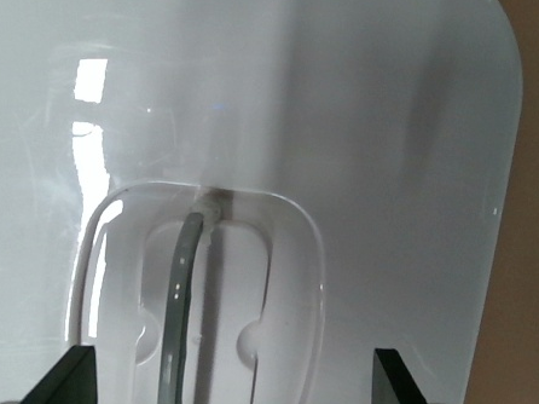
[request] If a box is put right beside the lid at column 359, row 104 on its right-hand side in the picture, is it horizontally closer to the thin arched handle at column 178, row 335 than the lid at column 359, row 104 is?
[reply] no
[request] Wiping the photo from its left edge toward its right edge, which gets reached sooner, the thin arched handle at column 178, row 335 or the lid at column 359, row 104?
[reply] the thin arched handle
